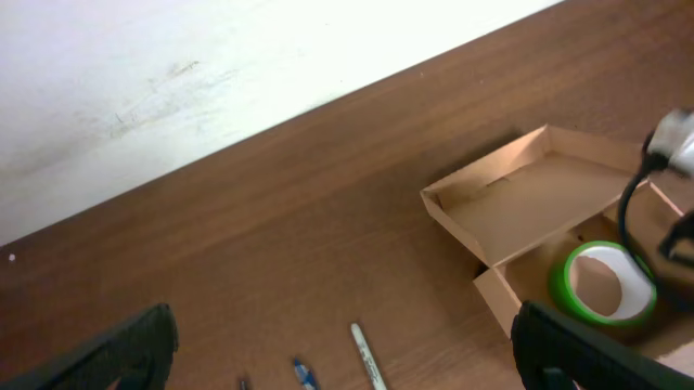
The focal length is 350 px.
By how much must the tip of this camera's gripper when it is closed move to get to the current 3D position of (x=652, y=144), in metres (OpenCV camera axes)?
(0.237, -0.073, 0.176)

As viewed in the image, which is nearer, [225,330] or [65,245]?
[225,330]

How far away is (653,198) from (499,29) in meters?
0.364

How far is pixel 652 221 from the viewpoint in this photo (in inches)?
14.78

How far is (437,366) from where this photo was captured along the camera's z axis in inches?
16.47

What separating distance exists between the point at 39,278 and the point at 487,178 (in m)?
0.684

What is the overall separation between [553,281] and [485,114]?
0.255m

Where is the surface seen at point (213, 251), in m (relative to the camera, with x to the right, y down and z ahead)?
(-0.197, 0.082, 0.513)

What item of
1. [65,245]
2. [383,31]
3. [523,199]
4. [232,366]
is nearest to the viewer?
[523,199]

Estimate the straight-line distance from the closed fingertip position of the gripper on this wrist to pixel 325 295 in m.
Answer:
0.386

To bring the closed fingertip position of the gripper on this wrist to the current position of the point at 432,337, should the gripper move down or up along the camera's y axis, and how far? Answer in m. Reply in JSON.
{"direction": "down", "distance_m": 0.141}

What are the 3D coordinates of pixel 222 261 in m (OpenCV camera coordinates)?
(-0.180, 0.095, 0.505)

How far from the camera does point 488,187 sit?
1.557 ft

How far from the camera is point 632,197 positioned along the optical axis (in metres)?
0.386

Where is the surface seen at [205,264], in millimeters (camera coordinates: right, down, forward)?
(-206, 100, 507)

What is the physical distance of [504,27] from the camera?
58.4 cm

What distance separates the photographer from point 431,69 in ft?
1.884

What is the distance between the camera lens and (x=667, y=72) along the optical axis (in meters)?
0.515

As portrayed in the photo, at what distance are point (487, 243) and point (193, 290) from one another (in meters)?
0.395

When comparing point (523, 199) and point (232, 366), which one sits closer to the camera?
point (523, 199)

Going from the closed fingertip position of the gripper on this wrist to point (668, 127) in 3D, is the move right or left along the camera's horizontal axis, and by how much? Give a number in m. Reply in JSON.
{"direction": "right", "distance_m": 0.245}

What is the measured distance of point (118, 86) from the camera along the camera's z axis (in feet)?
1.332

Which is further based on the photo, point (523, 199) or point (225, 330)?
point (225, 330)

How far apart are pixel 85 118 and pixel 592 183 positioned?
1.975 feet

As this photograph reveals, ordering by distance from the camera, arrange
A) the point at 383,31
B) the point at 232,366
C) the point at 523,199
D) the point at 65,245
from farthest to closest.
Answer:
1. the point at 65,245
2. the point at 383,31
3. the point at 232,366
4. the point at 523,199

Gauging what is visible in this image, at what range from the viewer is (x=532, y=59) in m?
0.555

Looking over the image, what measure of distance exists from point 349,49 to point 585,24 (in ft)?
1.292
